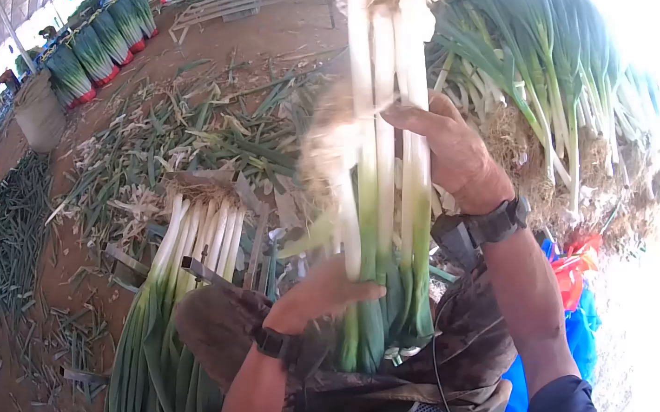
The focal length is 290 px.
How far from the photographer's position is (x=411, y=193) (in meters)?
0.308

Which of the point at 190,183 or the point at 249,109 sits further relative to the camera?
the point at 249,109

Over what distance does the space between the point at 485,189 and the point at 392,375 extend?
376 millimetres

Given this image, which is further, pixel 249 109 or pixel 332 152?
pixel 249 109

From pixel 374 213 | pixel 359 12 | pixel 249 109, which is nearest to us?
pixel 359 12

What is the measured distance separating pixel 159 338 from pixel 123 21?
9.556 ft

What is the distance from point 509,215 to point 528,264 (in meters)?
0.064

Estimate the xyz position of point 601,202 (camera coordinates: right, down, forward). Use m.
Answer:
(0.863, 0.014, 0.597)

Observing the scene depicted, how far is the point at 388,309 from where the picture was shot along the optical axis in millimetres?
422

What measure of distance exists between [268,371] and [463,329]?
31.7cm

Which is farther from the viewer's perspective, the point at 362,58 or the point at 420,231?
the point at 420,231

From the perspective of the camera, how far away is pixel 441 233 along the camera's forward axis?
279 mm

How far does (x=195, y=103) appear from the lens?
1457 mm

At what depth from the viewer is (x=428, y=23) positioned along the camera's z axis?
0.219 m

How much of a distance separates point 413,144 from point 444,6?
3.315 ft

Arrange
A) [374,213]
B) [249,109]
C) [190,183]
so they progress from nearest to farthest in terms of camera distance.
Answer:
[374,213] → [190,183] → [249,109]

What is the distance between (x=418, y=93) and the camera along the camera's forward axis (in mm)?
244

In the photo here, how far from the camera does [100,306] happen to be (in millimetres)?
910

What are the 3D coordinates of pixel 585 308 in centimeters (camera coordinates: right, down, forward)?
(89.6, 39.3, 65.5)

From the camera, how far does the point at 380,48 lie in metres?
0.242

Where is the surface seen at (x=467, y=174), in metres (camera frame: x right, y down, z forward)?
(0.133, -0.029, 0.252)

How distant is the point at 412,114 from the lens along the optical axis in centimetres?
23.9

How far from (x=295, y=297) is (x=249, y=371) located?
124 millimetres
